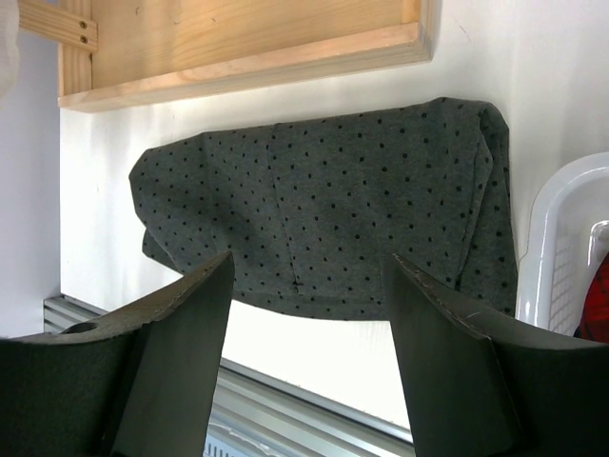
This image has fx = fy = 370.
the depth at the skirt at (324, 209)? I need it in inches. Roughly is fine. 16
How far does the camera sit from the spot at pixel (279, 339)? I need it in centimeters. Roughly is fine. 47
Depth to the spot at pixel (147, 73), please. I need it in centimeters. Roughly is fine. 56
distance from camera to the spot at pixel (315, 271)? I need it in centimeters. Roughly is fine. 41
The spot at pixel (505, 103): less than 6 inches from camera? no
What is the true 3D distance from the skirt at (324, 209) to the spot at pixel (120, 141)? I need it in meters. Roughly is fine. 0.40
